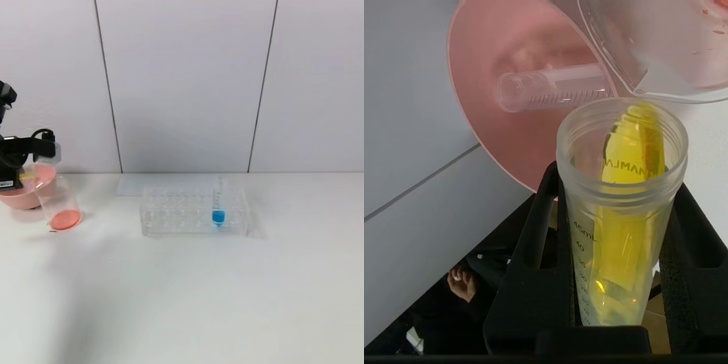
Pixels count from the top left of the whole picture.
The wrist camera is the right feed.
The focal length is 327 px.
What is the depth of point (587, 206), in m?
0.094
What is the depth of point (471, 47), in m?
0.235
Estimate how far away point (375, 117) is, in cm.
28.2
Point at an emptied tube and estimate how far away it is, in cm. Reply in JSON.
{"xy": [551, 89], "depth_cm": 24.8}
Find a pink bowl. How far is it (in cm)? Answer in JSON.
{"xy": [485, 100], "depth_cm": 26.7}
